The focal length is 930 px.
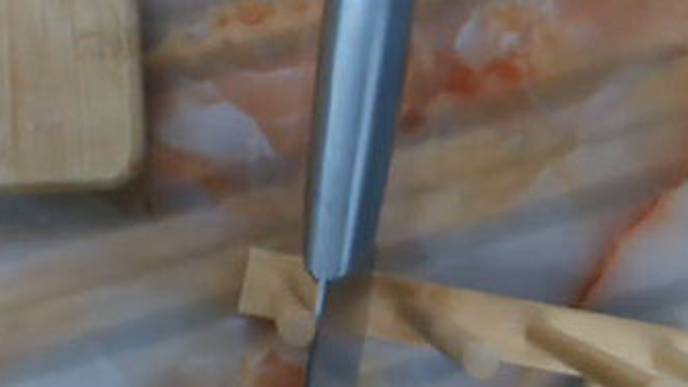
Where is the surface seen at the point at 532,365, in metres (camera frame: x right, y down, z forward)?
(0.063, 0.058, 0.312)

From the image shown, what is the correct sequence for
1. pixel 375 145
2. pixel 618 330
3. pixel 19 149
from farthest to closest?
pixel 618 330
pixel 19 149
pixel 375 145

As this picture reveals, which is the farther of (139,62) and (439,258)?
(439,258)

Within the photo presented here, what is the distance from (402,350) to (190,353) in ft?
0.240

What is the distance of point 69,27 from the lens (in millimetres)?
293

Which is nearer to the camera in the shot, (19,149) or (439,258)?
(19,149)

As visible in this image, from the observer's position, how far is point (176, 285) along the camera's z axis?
1.023ft

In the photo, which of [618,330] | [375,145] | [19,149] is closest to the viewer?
[375,145]

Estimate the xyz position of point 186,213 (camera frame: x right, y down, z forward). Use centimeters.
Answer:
(-5.3, 0.7, 31.3)

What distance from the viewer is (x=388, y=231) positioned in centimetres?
32.1

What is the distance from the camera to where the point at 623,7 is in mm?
332

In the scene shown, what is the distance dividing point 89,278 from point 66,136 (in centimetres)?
4.9

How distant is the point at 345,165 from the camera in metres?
0.229

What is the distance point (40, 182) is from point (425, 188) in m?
0.128

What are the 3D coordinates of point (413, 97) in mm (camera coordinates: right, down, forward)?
(24, -33, 323)

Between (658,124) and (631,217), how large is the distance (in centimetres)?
3.4

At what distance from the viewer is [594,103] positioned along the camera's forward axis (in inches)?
12.99

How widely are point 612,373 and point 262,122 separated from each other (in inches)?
5.56

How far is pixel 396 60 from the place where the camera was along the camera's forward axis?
0.761 feet

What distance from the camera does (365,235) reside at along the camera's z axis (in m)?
0.233

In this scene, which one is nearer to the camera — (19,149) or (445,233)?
(19,149)

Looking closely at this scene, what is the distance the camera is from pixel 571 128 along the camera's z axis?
0.329 meters

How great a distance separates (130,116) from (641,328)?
184 mm
